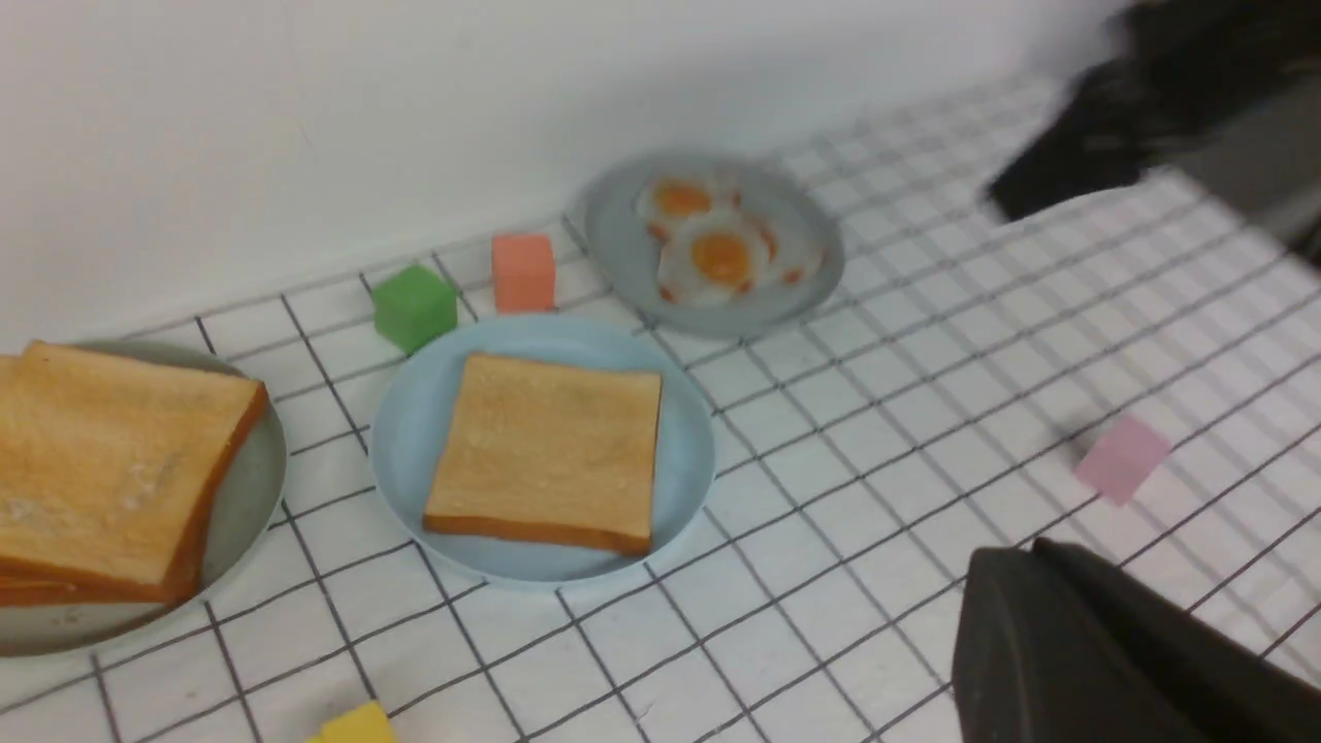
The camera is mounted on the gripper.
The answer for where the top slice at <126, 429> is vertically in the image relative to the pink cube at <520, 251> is down.
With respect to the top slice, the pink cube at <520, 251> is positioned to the right in the frame.
